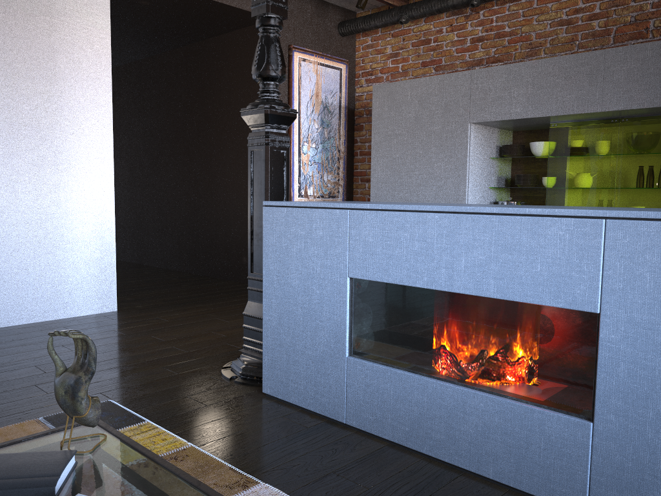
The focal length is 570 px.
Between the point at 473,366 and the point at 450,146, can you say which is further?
the point at 450,146

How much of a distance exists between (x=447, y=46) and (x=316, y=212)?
3584 mm

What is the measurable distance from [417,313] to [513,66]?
2.75 metres

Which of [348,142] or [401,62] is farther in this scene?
[348,142]

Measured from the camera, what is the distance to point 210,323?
3838 mm

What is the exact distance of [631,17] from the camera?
13.5ft

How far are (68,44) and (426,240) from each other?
10.3 ft

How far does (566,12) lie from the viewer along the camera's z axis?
4.42 meters

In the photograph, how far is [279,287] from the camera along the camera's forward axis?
236cm

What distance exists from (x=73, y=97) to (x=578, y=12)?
3.74 m

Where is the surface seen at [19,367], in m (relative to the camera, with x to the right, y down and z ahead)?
(-1.54, 0.57, 2.84)

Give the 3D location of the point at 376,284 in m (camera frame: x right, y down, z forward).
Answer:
(0.16, 0.12, 2.03)

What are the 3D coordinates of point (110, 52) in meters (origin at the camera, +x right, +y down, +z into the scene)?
(-1.55, -1.40, 4.03)

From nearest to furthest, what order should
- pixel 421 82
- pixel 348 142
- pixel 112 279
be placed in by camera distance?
pixel 112 279 < pixel 421 82 < pixel 348 142

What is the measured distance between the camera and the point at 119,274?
6.06m

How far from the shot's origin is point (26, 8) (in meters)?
3.62

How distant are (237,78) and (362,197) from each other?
1705 mm

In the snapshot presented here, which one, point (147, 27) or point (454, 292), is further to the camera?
point (147, 27)

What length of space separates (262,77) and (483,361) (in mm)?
1633

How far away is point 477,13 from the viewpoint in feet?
16.2

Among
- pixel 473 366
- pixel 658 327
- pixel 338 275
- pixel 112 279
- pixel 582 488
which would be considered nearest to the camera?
pixel 658 327

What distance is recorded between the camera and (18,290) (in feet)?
12.2

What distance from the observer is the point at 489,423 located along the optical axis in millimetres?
1737
